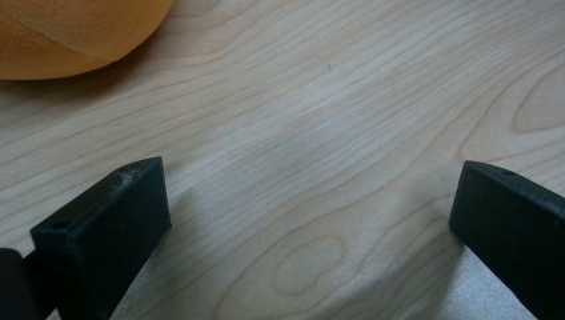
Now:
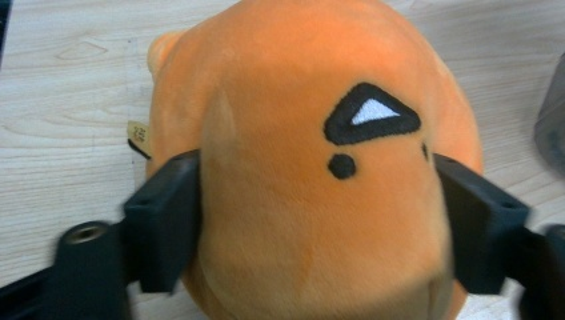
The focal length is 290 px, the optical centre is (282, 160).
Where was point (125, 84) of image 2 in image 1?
out of view
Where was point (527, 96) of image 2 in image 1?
out of view
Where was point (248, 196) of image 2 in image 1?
out of view
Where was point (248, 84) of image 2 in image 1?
out of view
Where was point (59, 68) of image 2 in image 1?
out of view
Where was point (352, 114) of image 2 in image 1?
out of view
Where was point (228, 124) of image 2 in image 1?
out of view
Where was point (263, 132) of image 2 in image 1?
out of view
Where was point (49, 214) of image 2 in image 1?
out of view
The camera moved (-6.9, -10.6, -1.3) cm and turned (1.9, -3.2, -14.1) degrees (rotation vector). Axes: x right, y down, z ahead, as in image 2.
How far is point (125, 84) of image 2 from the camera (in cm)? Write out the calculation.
In image 1: out of view, so can't triangulate
Depth ≈ 18.6 cm
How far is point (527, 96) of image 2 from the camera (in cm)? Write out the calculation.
In image 1: out of view, so can't triangulate
Depth ≈ 20.2 cm
